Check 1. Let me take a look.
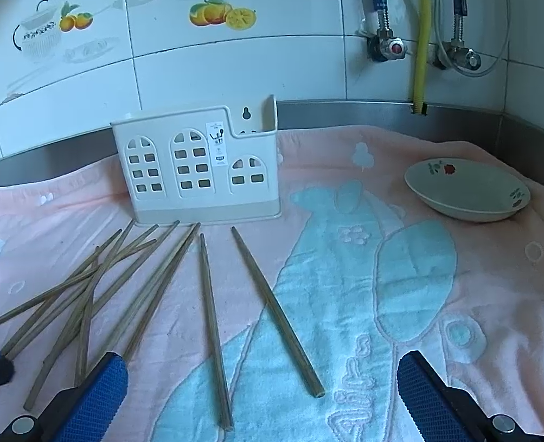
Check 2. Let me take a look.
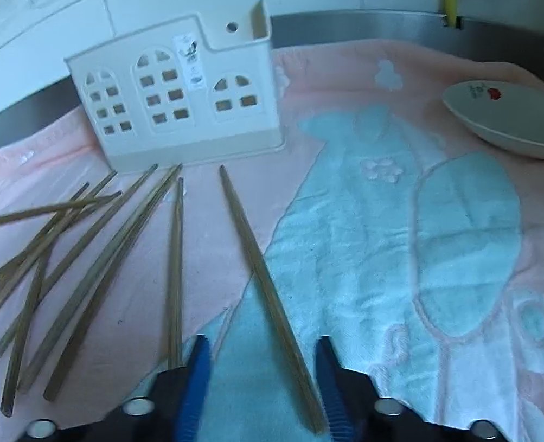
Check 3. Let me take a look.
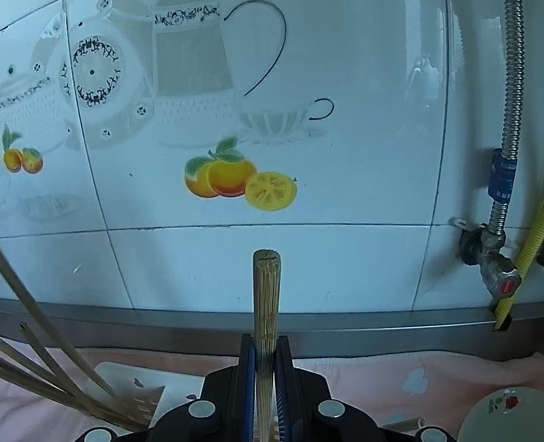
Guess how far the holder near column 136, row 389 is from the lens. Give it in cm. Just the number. 27
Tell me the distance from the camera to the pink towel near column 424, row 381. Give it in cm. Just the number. 34
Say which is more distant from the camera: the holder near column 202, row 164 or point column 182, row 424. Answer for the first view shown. holder near column 202, row 164
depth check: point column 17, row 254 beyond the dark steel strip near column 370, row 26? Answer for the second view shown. no
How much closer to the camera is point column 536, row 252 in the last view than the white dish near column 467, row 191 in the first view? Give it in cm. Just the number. 15
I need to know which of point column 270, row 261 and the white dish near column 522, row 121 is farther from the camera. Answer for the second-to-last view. white dish near column 522, row 121
